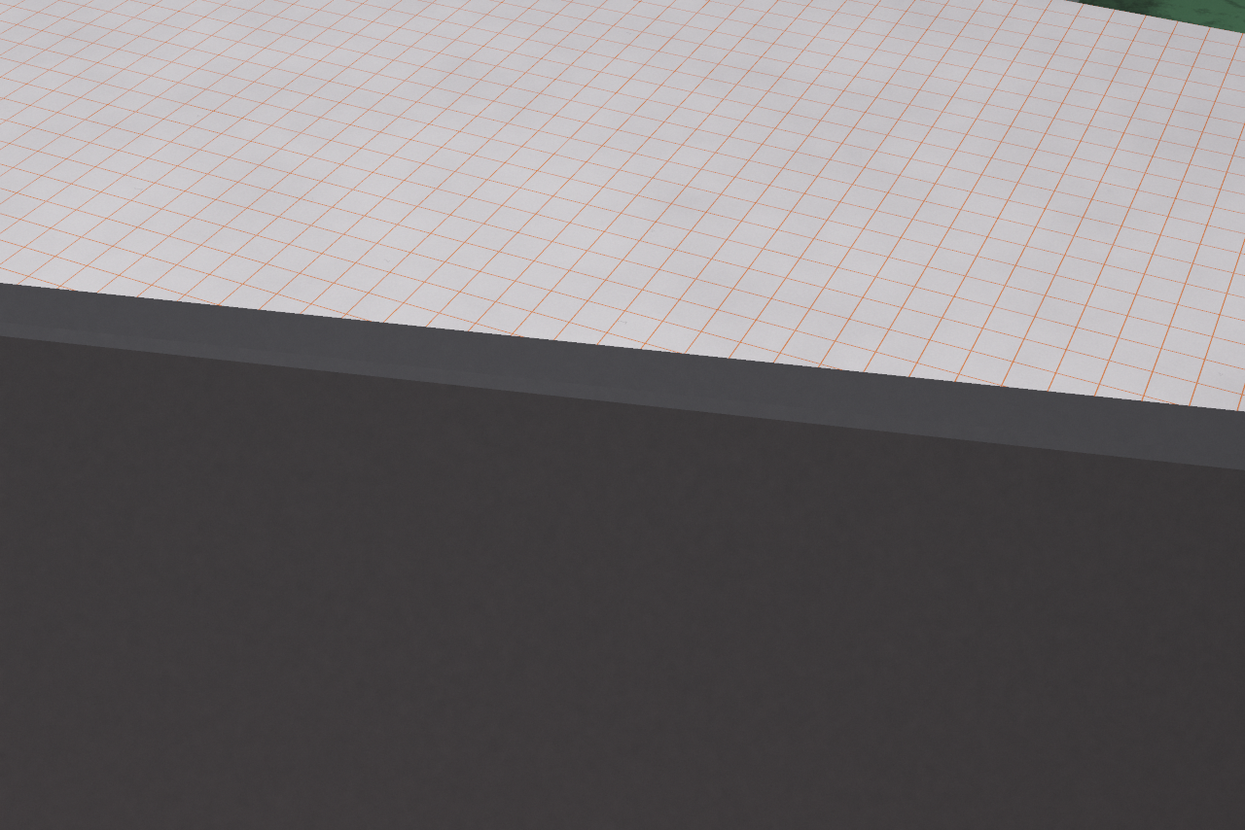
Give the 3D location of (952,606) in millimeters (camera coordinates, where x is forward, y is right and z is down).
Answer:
(178, 35, 21)

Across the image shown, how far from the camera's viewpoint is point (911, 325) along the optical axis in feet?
1.823

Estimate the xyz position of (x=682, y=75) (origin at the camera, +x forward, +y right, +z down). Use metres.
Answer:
(0.697, 0.025, -0.142)

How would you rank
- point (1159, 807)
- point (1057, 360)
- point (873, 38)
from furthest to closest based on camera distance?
1. point (873, 38)
2. point (1057, 360)
3. point (1159, 807)

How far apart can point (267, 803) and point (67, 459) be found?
0.226ft

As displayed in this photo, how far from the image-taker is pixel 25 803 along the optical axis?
24.5 cm

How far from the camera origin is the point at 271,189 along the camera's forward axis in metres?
0.624

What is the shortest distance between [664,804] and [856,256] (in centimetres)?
39.6

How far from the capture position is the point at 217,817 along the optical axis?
23.8 centimetres

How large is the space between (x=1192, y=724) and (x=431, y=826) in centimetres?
10.3

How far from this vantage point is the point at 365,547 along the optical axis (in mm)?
188

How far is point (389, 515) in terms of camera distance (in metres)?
0.183

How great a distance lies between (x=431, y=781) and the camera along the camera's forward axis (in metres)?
0.221

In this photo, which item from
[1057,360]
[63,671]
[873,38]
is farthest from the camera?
[873,38]

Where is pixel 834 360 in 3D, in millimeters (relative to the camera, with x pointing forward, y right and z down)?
(540, 69, -18)

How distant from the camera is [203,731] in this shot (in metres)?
0.222

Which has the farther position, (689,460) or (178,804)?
(178,804)

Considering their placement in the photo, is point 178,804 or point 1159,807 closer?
point 1159,807

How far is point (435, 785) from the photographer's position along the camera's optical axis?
22.2 cm

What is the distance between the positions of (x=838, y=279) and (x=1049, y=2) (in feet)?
0.833

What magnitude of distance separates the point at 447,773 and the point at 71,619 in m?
0.052

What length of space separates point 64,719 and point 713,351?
34.1cm
